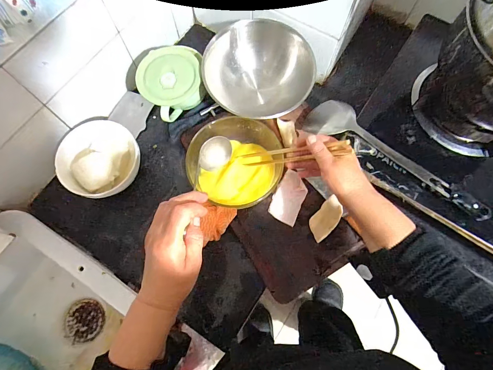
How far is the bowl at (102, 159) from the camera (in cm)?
60.3
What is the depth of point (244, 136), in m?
0.52
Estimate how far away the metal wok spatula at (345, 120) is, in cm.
54.5
